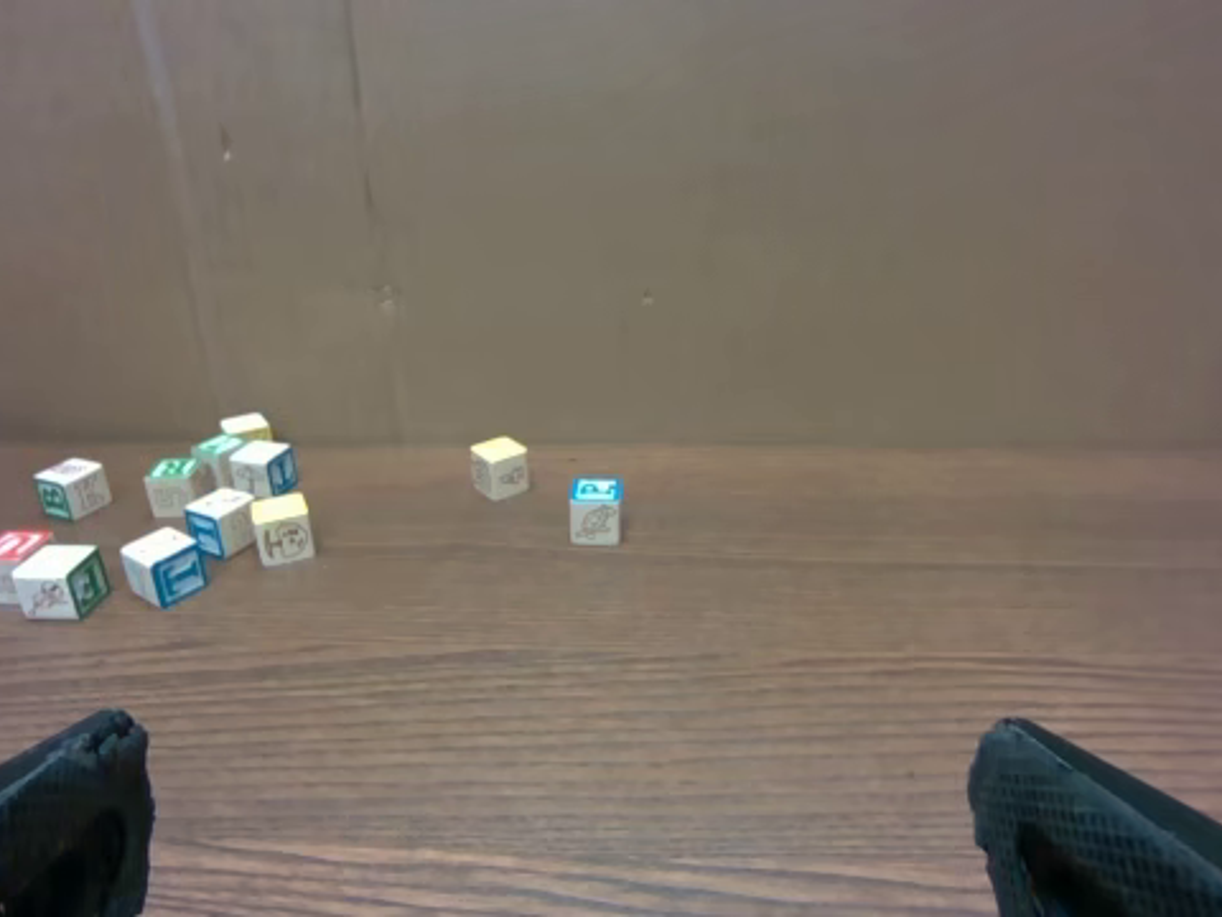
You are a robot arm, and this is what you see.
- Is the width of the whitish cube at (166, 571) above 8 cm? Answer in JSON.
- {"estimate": false}
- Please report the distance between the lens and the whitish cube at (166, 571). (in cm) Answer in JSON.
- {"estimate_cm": 44.8}
